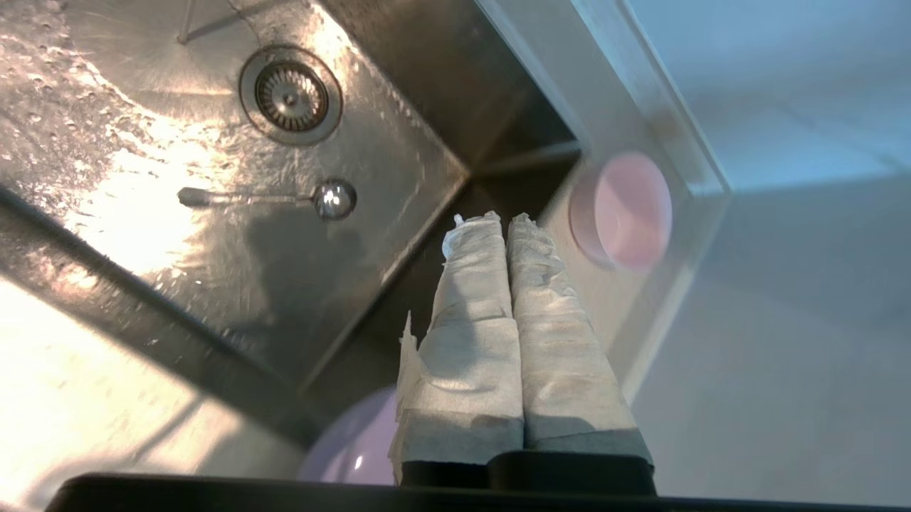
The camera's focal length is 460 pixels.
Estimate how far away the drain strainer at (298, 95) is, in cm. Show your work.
True span: about 11.6 cm
Edge pixels: (240, 95), (340, 95)
Apparent span = 340 - 240 = 100 px
Distance from the camera = focal length * true span / apparent span = 460 * 11.6 / 100 = 53.4 cm
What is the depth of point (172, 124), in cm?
48.7
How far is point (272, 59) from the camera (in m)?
0.539
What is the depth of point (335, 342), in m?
0.562
